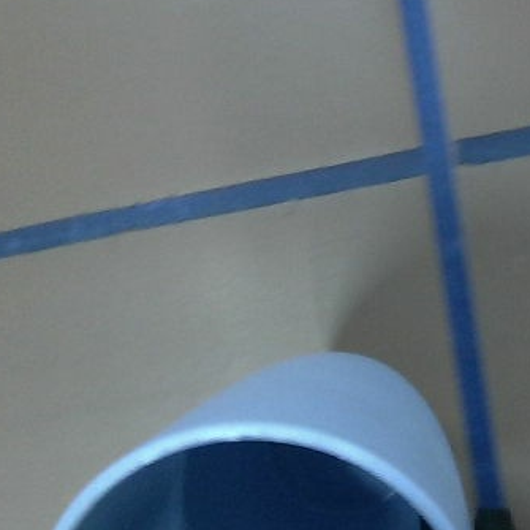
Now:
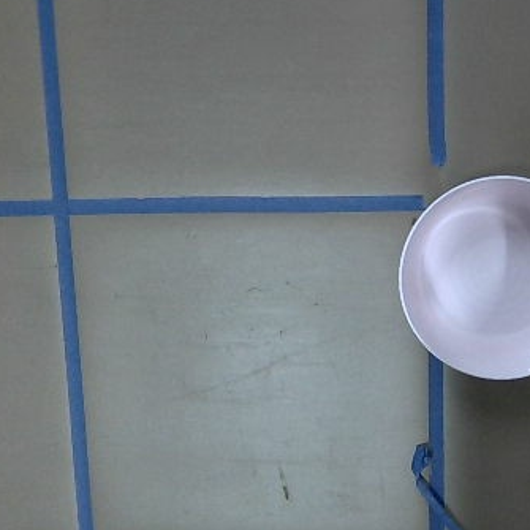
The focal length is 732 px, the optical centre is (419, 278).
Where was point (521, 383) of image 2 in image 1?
out of view
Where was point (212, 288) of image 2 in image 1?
out of view
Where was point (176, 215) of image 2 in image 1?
out of view
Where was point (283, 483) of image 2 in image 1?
out of view
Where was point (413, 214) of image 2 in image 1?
out of view
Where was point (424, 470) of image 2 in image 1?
out of view
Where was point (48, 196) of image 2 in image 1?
out of view
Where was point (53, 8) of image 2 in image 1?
out of view
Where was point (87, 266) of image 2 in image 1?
out of view
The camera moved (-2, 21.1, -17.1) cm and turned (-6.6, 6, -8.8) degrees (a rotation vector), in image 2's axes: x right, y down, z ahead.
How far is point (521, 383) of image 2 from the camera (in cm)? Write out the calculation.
Match in image 1: out of view, so can't triangulate
Depth ≈ 48.2 cm
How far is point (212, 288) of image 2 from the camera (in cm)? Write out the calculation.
Match in image 1: out of view, so can't triangulate
Depth ≈ 47.4 cm
